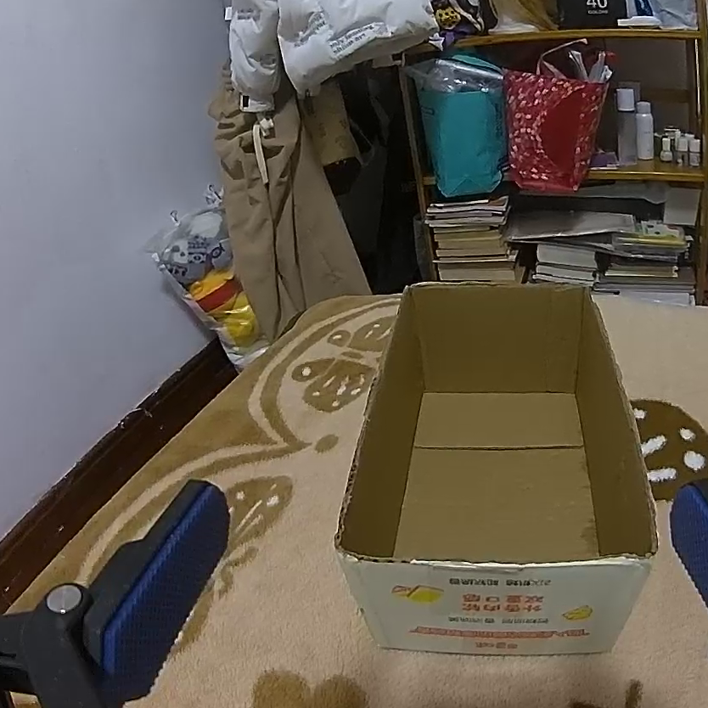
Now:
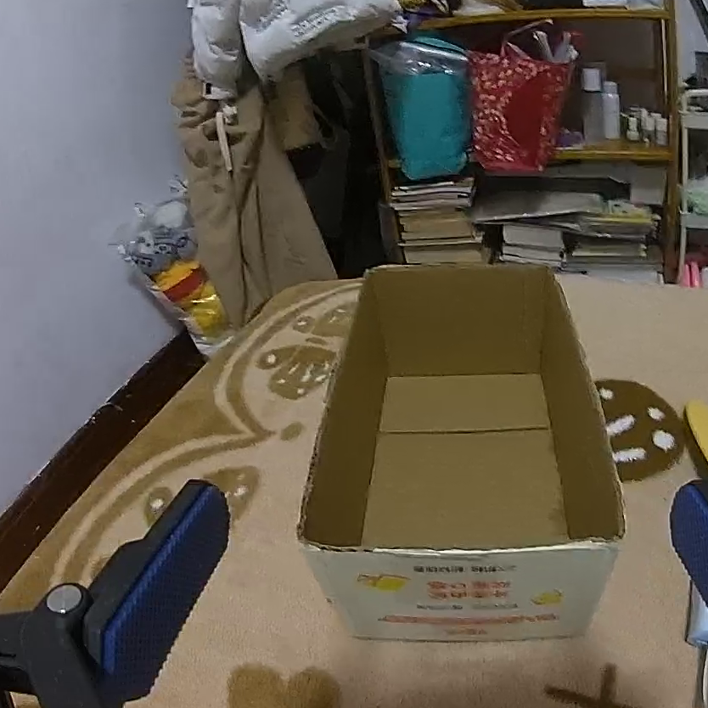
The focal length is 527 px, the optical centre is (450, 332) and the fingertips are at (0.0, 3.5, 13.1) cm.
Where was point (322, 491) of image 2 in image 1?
[359, 503]
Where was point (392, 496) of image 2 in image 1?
[425, 509]
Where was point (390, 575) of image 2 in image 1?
[426, 587]
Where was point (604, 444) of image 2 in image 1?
[639, 464]
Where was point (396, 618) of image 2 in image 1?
[427, 630]
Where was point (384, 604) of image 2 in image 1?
[418, 615]
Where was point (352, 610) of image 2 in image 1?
[383, 621]
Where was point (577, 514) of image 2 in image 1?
[608, 532]
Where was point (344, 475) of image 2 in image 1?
[380, 488]
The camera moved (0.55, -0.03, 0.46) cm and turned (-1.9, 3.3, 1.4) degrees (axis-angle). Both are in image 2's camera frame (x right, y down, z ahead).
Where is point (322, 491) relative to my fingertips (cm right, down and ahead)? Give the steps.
Same point in image 1: (359, 503)
Lens distortion: too large to triangulate
Depth: about 24.9 cm
Right of the camera: about -6.4 cm
Down from the camera: about 8.0 cm
From the fingertips = (right, down, depth) - fingertips = (-6.4, 8.0, 24.9) - (0.0, 3.5, 13.1) = (-6.4, 4.5, 11.8) cm
Is that point where the fingertips would close? no
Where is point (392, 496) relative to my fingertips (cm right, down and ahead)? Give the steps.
Same point in image 1: (425, 509)
Lens distortion: small
Corrected for the turn = (425, 509) rotated by (1.9, -3.3, -1.4) degrees = (399, 491)
Shift in x = 399 - 392 = 7 px, too small to triangulate
Depth: about 35.3 cm
Right of the camera: about -4.0 cm
Down from the camera: about 11.4 cm
From the fingertips = (right, down, depth) - fingertips = (-4.0, 11.4, 35.3) - (0.0, 3.5, 13.1) = (-4.0, 7.9, 22.2) cm
Is that point where the fingertips would close? no
